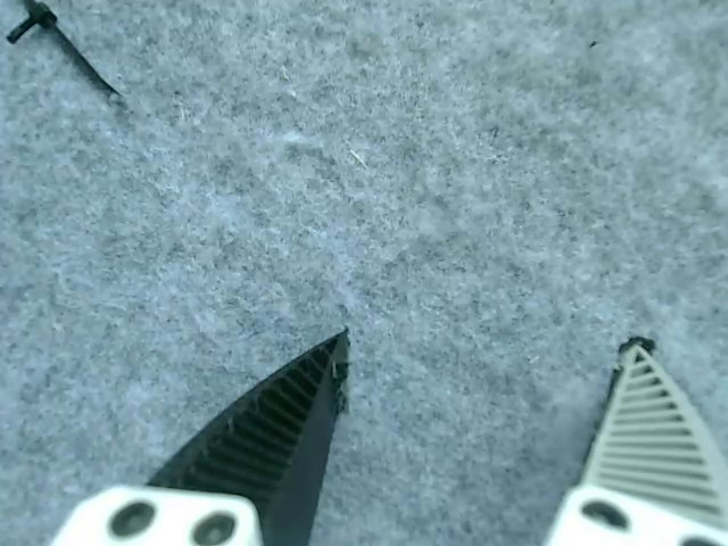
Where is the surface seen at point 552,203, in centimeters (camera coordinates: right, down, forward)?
(4.7, -1.7, 13.0)

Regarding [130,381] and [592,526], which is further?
[130,381]

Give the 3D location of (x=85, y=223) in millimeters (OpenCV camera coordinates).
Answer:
(-75, -13, 140)

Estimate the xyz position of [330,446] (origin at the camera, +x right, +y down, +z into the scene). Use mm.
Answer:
(-9, 45, 132)

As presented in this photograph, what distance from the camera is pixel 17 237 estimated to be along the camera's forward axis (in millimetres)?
141

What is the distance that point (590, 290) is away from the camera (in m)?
0.128

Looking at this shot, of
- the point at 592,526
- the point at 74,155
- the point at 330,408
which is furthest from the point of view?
the point at 74,155

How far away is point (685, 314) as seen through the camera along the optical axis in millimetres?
126

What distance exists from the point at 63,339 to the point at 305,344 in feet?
0.217

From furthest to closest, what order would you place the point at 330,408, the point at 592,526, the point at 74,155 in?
the point at 74,155 > the point at 330,408 > the point at 592,526

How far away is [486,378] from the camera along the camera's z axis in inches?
5.11

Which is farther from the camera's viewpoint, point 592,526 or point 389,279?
point 389,279

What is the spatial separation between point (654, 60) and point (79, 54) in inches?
5.96

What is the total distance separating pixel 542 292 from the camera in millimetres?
129

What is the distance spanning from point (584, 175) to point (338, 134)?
0.063 meters

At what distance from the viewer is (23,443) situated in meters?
0.139

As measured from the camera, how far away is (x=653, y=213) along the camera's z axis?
12.8 cm

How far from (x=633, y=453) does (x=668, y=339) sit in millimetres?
54

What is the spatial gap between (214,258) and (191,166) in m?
0.026

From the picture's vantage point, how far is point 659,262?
0.127 meters

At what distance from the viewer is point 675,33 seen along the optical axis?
128 mm

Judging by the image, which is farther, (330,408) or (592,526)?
(330,408)

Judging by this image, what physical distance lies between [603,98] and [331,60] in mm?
70
